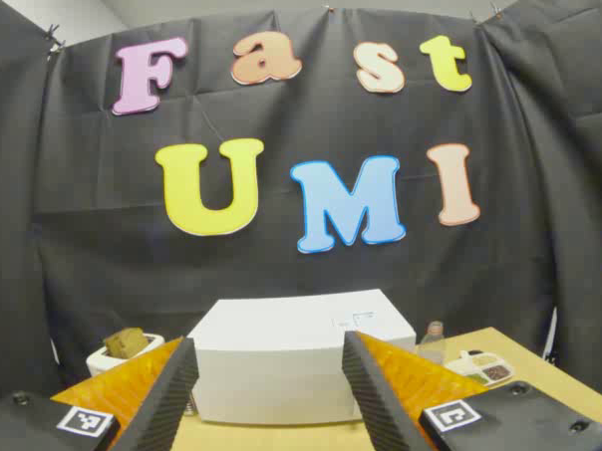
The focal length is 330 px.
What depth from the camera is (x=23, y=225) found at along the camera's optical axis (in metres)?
0.764

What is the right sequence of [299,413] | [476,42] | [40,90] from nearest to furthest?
[299,413], [40,90], [476,42]

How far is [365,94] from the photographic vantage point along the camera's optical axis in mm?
1056

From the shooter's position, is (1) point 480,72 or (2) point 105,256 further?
(1) point 480,72

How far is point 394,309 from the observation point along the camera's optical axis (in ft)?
2.257

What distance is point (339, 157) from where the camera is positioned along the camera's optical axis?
41.21 inches

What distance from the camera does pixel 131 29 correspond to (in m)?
0.991

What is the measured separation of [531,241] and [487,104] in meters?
0.658

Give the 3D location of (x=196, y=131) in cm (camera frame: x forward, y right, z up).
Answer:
(99.6, -35.1, 36.0)

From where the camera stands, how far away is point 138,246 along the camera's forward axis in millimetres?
935

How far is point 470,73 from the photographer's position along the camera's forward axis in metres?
1.097

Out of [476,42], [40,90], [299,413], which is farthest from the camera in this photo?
[476,42]

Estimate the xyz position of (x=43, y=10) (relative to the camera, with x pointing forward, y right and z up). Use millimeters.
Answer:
(1027, -1582, 1516)

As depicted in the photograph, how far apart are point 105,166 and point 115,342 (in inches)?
26.44

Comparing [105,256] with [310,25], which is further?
[310,25]

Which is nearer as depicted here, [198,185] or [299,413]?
[299,413]

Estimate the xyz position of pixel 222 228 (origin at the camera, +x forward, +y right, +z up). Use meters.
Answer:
(0.994, -0.249, -0.013)

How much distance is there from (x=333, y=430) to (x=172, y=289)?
0.688 m

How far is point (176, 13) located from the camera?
2.000m

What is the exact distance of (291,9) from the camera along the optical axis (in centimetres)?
105.1

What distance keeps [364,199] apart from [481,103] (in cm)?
72.7

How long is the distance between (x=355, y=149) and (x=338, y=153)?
2.51 inches

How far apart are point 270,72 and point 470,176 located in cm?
87.3
